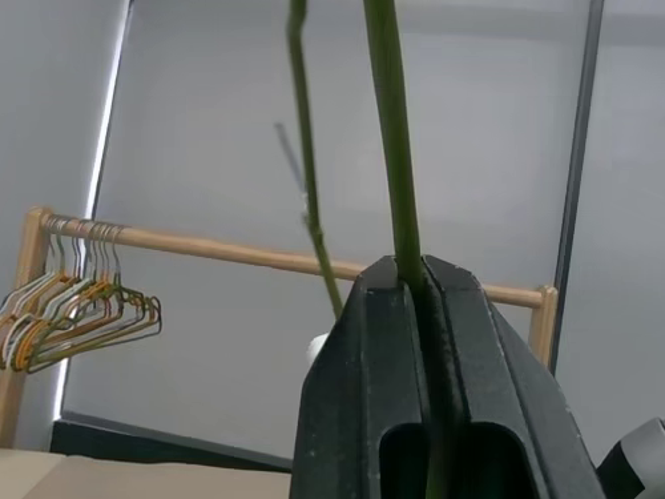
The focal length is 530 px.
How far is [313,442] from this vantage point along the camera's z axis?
0.205 ft

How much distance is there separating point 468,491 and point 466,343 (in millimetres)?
18

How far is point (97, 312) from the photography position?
0.787 metres

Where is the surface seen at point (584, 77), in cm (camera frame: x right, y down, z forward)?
(63.1, -43.1, 127.2)

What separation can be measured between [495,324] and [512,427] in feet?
0.053

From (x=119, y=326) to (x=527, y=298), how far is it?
611 mm

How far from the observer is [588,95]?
4.170ft

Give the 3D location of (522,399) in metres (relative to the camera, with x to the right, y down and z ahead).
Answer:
(0.023, 0.019, 0.063)

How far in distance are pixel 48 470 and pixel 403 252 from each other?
2.424ft

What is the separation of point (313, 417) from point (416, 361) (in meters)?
0.015

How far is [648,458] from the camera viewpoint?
1.164 ft

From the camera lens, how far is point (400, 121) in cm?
7.1

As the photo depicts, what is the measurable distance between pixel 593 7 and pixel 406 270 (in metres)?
1.484

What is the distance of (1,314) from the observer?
654 mm

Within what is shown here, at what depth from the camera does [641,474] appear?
0.354 metres

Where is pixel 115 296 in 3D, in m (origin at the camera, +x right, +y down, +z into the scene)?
(-0.339, 0.073, 0.831)

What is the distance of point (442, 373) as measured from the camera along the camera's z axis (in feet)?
0.218

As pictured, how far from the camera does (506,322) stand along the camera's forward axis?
0.074m
